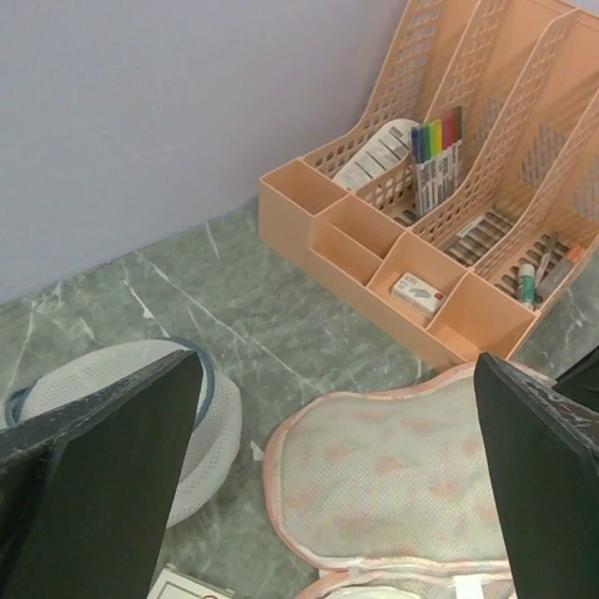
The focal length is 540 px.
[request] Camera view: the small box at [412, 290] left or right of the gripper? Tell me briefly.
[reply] Should be right.
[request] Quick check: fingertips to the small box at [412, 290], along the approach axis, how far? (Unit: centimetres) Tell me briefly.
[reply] Approx. 30.1 cm.
